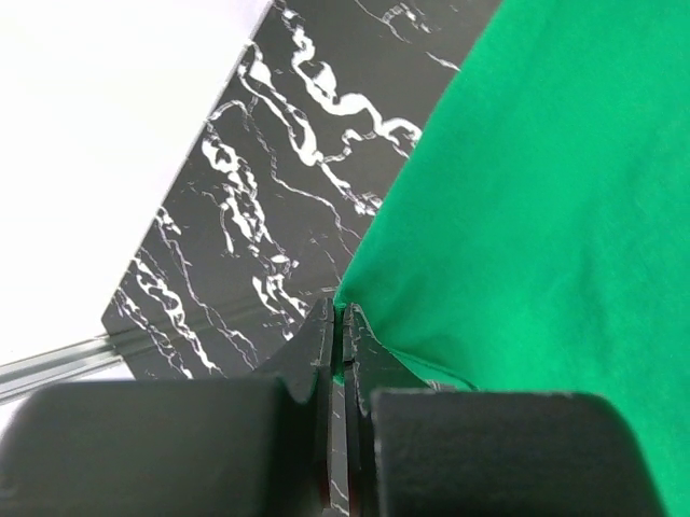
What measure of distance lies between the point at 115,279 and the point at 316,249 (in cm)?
27.3

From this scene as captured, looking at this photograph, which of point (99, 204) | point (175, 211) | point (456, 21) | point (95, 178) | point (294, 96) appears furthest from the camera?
point (175, 211)

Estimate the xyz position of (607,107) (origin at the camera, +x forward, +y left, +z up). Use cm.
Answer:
(18.9, -11.9, 7.1)

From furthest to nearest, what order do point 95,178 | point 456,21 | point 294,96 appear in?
point 95,178 > point 294,96 > point 456,21

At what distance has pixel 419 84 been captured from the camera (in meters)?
0.259

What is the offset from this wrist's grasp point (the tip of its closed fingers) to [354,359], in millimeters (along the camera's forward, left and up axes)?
(-55, -4, -2)

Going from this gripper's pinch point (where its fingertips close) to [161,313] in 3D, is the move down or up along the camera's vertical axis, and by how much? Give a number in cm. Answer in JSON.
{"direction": "down", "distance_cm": 3.3}

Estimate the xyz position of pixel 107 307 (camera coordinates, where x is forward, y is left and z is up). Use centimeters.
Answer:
(47.6, 27.3, -5.1)

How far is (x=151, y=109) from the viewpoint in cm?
32.3

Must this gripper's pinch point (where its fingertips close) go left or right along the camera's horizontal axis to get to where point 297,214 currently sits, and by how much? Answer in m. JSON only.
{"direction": "left", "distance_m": 0.036}

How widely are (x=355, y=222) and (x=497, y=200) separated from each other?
0.364ft

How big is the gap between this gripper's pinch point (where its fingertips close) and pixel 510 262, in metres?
0.111

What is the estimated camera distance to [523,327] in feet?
0.732

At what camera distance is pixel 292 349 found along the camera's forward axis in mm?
101

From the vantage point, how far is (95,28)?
25.3cm

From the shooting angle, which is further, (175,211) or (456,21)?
(175,211)

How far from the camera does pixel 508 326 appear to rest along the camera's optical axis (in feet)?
0.735

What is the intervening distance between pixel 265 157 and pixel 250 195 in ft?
0.111

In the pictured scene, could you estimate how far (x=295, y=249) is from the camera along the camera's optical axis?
1.066ft

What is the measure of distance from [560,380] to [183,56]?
329mm

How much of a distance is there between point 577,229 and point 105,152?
33.4 cm

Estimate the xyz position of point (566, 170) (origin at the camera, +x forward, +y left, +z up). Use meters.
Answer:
(0.201, -0.106, 0.044)

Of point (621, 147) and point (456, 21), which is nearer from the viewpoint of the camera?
point (621, 147)

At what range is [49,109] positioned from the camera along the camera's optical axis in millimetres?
272

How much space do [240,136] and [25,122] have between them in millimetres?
141

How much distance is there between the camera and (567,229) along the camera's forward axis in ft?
0.685

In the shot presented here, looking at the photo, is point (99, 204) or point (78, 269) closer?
point (99, 204)
